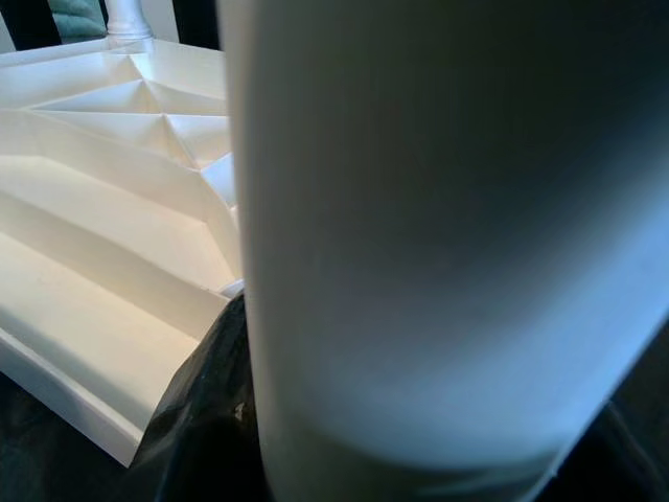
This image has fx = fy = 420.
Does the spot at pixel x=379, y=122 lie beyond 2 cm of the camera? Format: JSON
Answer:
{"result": true}
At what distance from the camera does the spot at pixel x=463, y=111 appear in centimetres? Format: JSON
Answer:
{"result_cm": 4.4}
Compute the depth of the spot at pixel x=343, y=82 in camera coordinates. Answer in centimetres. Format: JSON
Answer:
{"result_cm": 4.6}
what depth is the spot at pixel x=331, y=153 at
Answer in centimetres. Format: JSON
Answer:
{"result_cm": 4.8}
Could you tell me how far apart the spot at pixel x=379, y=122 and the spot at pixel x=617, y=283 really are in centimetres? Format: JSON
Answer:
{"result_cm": 3.9}
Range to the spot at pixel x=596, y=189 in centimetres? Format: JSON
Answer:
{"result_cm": 4.8}
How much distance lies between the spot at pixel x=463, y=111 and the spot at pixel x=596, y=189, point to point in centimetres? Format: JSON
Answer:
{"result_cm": 1.9}
